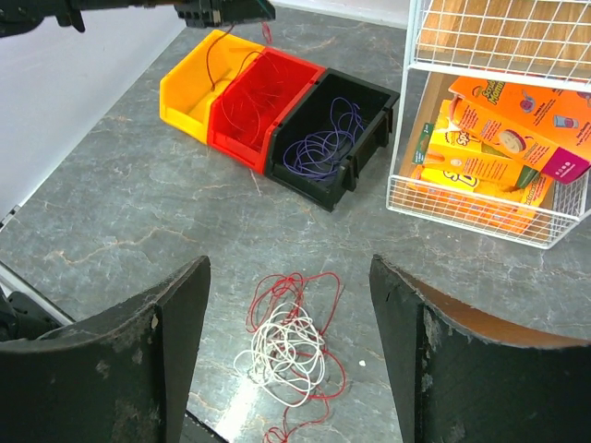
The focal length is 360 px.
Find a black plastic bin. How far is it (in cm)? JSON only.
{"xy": [308, 117], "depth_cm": 53.2}
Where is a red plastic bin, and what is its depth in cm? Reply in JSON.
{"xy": [249, 110], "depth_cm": 60.2}
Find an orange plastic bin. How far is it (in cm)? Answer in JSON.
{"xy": [187, 94], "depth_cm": 63.6}
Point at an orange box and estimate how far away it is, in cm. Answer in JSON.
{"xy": [536, 125], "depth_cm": 34.7}
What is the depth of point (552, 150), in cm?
34.1
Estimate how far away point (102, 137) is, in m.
0.68
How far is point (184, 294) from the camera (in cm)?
11.4
